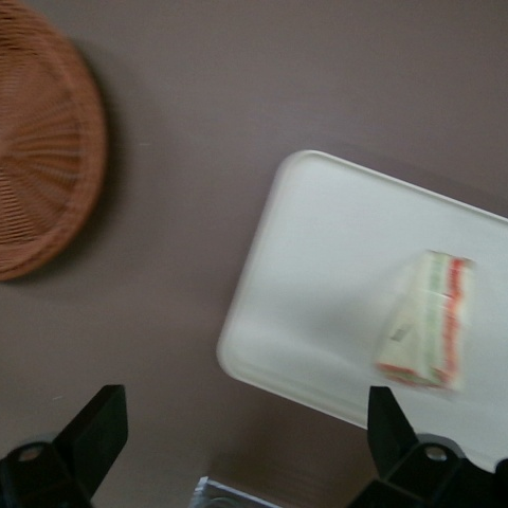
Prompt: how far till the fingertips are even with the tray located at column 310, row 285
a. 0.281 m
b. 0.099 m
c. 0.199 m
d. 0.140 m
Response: a. 0.281 m

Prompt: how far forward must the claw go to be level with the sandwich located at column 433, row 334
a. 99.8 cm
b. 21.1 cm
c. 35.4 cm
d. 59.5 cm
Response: b. 21.1 cm

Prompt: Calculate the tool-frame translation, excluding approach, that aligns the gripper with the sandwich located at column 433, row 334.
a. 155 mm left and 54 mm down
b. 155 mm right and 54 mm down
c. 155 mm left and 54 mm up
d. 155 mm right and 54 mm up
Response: b. 155 mm right and 54 mm down

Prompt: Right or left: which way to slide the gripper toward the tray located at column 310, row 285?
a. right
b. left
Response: a. right

